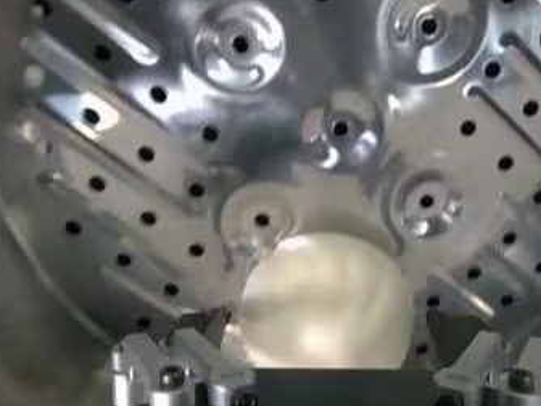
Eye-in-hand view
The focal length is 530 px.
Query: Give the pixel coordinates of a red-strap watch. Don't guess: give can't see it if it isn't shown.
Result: can't see it
